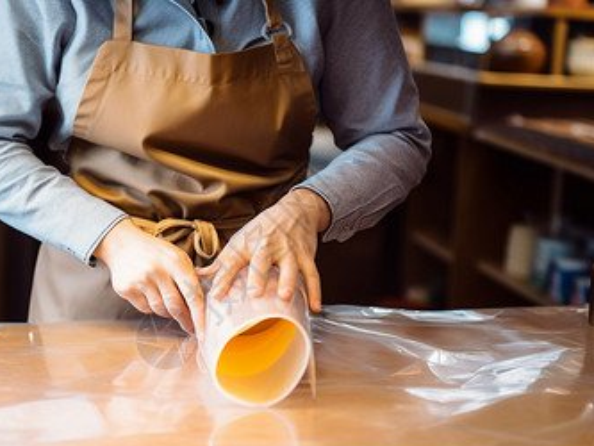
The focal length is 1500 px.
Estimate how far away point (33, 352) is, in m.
1.573
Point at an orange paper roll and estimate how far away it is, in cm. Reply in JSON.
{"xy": [257, 343], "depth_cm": 154.5}
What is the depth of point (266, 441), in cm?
136.7
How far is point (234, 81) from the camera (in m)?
1.751
